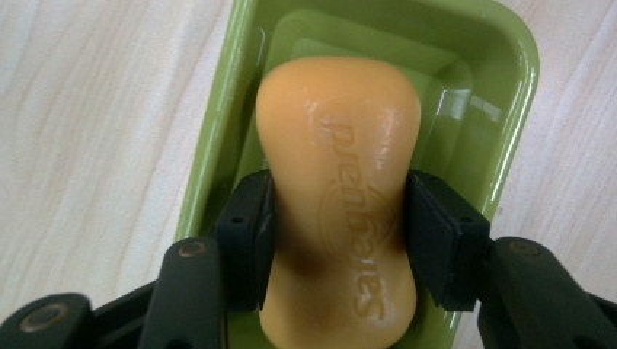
Distance from the green soap dish at (x=511, y=66) to the orange soap bar at (x=335, y=166) (inches)? Answer in a sentence. The green soap dish at (x=511, y=66) lies at a distance from the orange soap bar at (x=335, y=166) of about 2.5 in.
Farther one, the orange soap bar at (x=335, y=166) or the point at (x=96, y=124)? Answer in a sentence. Of the orange soap bar at (x=335, y=166) and the point at (x=96, y=124), the more remote from the camera is the point at (x=96, y=124).
Which is closer to where the photo was taken from, the point at (x=41, y=259) or the point at (x=502, y=332)? Answer in a sentence. The point at (x=41, y=259) and the point at (x=502, y=332) differ in depth, and the closer of them is the point at (x=502, y=332).
Checking: how far is the point at (x=96, y=124) from the point at (x=287, y=297) (inches)? Reply in plain English. Straight-line distance, the point at (x=96, y=124) to the point at (x=287, y=297): 3.9 in.
how about the point at (x=518, y=58), is it farther than 2.7 in from the camera
True or false? true
